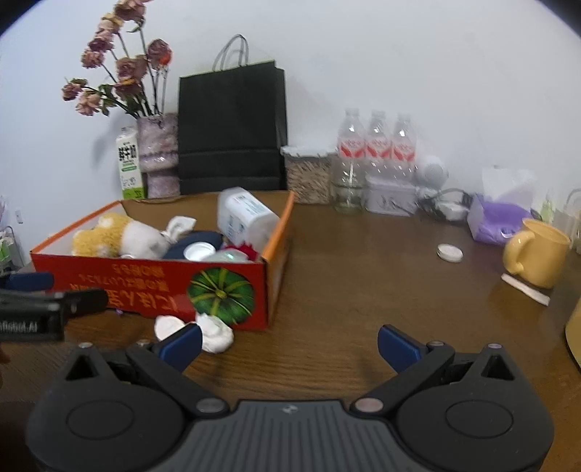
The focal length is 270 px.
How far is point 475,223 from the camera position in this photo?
16.73 inches

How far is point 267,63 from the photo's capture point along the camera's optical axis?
0.450m

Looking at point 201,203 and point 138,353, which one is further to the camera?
point 201,203

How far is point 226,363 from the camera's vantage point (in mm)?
200

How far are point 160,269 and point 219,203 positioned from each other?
155mm

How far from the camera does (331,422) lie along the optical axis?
0.050 metres

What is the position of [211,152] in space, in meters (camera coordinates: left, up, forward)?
(0.183, 0.253, 0.569)

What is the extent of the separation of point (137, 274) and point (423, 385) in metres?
0.230

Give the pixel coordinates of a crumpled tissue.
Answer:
[216,332]

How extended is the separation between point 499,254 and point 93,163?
3.964 ft

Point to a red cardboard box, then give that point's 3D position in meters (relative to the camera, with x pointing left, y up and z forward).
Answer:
[153,280], at (0.121, -0.016, 0.214)

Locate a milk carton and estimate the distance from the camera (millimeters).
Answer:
[129, 163], 623 millimeters

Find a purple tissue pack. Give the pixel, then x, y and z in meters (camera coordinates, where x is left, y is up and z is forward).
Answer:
(498, 217), at (-0.384, 0.082, 0.388)

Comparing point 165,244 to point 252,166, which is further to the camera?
point 252,166

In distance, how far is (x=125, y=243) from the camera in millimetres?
299

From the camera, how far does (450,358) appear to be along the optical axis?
0.076 m

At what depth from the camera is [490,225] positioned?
0.393 metres

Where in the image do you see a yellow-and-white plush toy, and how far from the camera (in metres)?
(116, 235), 0.294 metres

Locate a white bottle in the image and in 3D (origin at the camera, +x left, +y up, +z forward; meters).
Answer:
[247, 217], at (0.050, 0.051, 0.302)

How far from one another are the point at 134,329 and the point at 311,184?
45.9 cm

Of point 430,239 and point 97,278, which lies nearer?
point 97,278

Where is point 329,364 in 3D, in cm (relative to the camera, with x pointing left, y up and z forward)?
(-3.0, -8.0, 20.0)

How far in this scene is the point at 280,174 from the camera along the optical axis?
1.857 feet
